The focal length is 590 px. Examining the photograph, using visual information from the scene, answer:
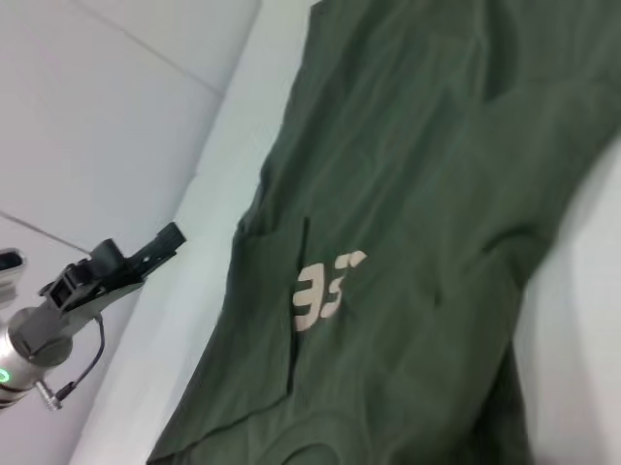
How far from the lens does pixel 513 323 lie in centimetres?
28.2

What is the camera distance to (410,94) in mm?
482

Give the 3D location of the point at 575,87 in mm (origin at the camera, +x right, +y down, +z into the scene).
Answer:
(138, -79, 316)

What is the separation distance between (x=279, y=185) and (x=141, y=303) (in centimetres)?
45.2

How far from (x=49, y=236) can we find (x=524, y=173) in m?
0.82

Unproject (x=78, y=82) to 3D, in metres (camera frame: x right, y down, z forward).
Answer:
(-0.398, -0.256, 0.993)

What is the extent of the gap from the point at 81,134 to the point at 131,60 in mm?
168

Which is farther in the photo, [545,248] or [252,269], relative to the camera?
[252,269]

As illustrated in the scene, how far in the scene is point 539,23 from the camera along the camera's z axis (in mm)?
377

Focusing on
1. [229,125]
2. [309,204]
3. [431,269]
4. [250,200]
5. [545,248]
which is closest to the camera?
[545,248]

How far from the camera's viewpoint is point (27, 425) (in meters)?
0.88

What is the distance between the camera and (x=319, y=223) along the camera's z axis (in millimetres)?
516

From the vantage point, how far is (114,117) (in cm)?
101.8

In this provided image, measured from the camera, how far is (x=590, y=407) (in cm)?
23.7

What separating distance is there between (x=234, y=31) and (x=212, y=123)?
0.668 feet

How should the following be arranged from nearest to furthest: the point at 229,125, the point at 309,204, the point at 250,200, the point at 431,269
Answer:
the point at 431,269
the point at 309,204
the point at 250,200
the point at 229,125

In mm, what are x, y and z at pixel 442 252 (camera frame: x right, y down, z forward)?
(75, 10, 346)

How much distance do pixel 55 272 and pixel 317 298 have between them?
2.053ft

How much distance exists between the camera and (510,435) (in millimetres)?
259

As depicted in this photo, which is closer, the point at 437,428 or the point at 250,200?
the point at 437,428

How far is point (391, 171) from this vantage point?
448mm

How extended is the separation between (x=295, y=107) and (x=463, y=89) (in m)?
0.34

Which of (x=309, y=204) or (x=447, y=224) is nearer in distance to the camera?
(x=447, y=224)
